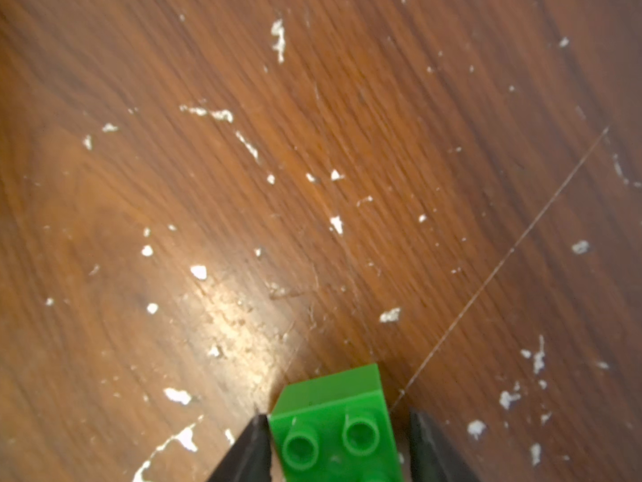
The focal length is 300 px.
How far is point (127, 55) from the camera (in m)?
0.097
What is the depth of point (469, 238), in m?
0.094
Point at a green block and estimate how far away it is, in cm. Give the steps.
Pixel: (330, 425)
Endpoints: (282, 462), (393, 436)
Size in the image = sqrt((393 - 282)^2 + (462 - 436)^2) = 114 px
Physical size ≈ 3.0 cm
Depth = focal length * physical size / size in the image = 300 * 3.0 / 114 = 7.9 cm
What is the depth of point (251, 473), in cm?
8.1
